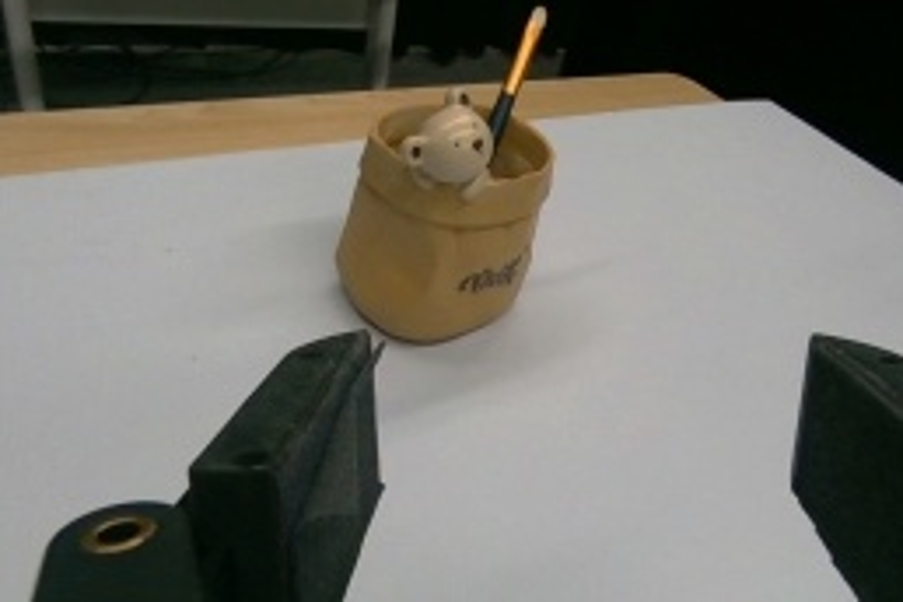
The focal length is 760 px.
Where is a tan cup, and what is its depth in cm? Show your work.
Position in the image: (435, 246)
Opposite edges: (356, 203), (529, 247)
Apparent size = sqrt((529 - 356)**2 + (247 - 203)**2) = 179 px
Actual size ~ 7.3 cm
Distance from the camera = focal length * actual size / apparent size = 760 * 7.3 / 179 = 31.0 cm
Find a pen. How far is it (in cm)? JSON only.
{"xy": [516, 71], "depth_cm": 33.3}
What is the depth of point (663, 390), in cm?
34.2
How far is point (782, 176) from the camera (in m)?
0.554
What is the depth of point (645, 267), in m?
0.417
